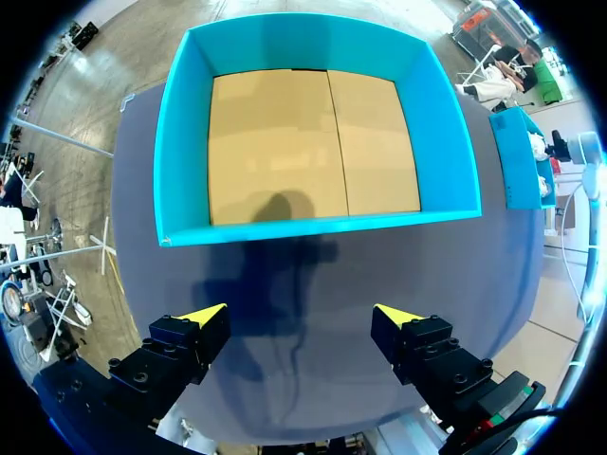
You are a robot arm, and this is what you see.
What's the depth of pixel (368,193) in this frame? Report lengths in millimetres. about 306 mm
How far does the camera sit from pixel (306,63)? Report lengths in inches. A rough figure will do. about 10 in
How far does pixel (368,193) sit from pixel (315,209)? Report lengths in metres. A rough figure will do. about 0.09 m
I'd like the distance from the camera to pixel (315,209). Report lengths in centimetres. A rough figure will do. about 30 cm
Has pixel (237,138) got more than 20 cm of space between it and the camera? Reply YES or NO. YES
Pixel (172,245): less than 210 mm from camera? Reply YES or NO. YES
